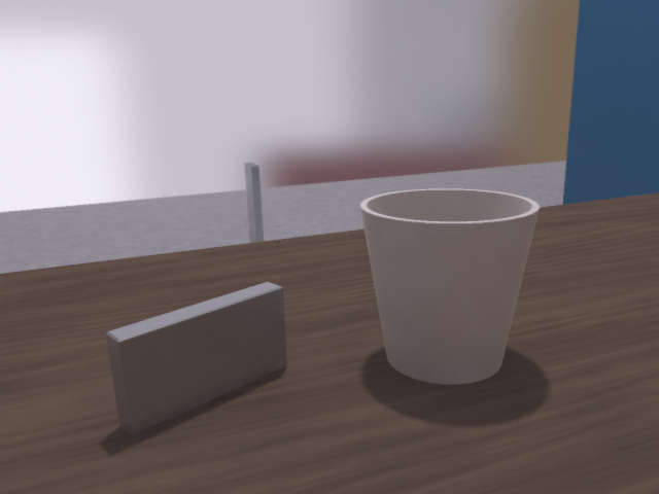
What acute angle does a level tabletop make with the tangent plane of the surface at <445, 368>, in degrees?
81°
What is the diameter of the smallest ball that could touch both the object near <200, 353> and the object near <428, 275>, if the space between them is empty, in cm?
4.4 cm
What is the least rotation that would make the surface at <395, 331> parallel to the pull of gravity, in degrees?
9°
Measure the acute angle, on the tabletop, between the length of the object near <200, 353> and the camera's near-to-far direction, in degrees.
47°
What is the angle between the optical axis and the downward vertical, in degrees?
74°
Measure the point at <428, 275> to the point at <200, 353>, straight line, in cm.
10.5 cm
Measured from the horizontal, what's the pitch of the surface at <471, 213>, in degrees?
81°
